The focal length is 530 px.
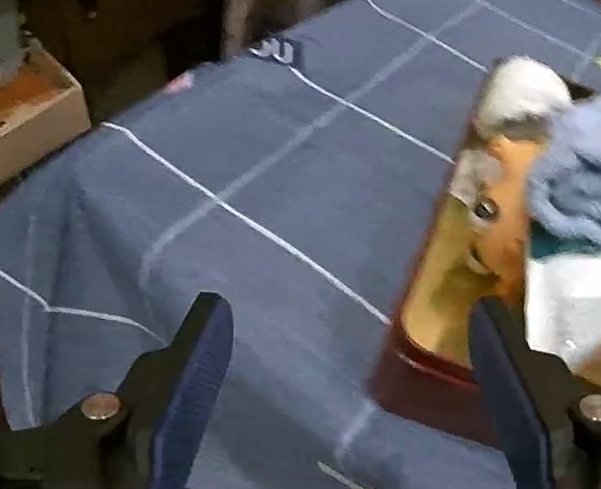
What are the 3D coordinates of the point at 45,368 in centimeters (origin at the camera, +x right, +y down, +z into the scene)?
(-15.7, 8.0, 29.2)

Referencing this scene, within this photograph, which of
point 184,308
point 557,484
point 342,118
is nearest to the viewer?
point 557,484

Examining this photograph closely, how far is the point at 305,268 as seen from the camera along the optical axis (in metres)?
0.256

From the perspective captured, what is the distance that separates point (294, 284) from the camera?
0.817 ft

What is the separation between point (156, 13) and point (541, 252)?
32.42 inches

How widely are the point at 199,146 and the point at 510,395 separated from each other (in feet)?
0.831

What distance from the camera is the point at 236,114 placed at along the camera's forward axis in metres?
0.325

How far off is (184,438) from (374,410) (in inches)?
5.57

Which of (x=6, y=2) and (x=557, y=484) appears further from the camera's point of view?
(x=6, y=2)

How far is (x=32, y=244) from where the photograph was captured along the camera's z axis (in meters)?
0.306

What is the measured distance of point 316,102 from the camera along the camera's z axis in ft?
1.127

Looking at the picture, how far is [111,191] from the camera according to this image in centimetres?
27.7

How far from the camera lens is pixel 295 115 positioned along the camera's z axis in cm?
33.2

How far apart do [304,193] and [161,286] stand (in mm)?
94

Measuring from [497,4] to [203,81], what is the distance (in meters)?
0.338

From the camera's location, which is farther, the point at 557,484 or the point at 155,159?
the point at 155,159

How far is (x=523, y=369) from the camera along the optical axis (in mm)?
86

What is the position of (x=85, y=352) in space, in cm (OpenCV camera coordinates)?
(-12.9, 6.8, 29.3)

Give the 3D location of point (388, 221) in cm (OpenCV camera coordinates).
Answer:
(4.8, -1.2, 28.1)

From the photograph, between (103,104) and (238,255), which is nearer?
(238,255)

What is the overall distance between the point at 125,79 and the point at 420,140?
2.381 ft

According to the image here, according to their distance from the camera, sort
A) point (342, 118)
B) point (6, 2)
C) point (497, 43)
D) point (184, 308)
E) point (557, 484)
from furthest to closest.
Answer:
point (6, 2) > point (497, 43) > point (342, 118) > point (184, 308) > point (557, 484)

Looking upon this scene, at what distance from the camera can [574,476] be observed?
0.212 feet
